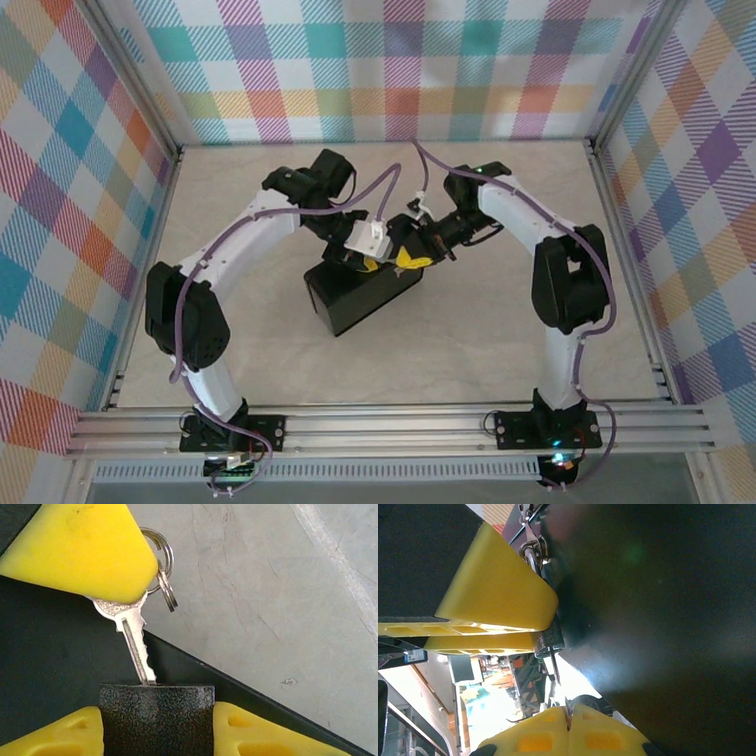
depth reading for the black padlock located at (x=157, y=734) (cm) = 8.4
the small silvery key located at (x=134, y=638) distance from lens (cm) = 9.9
the small silvery key located at (x=134, y=638) alignment move from the gripper's centerline (cm) = left 0.7, up 1.9
